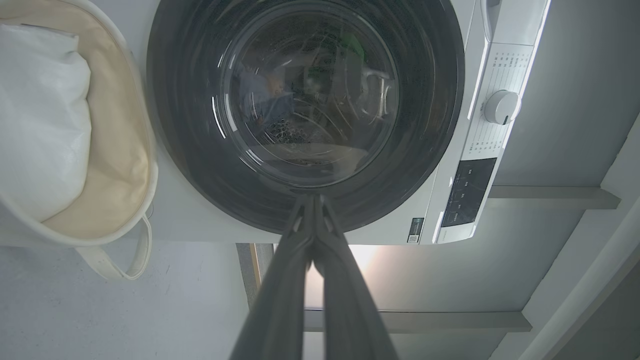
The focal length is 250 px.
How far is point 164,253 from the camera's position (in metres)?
0.797

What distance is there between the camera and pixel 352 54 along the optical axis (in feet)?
1.354

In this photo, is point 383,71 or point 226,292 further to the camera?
point 226,292

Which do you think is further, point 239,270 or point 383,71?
point 239,270

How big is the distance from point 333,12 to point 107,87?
393 mm

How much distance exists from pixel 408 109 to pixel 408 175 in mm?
116

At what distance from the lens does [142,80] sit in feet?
1.335

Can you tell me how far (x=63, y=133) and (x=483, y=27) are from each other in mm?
675

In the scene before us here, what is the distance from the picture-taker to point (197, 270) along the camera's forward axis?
1013 mm

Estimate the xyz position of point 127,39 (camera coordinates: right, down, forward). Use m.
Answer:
(-0.305, -0.216, 0.380)

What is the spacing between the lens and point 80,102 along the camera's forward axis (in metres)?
0.391

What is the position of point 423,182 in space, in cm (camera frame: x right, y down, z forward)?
(18.8, 1.6, 43.6)

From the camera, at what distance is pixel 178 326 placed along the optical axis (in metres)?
0.880

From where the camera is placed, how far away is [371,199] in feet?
1.504

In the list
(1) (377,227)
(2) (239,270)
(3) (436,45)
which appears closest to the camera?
(3) (436,45)

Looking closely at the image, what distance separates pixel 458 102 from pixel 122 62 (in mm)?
546

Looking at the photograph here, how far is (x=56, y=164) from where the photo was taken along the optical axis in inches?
14.38
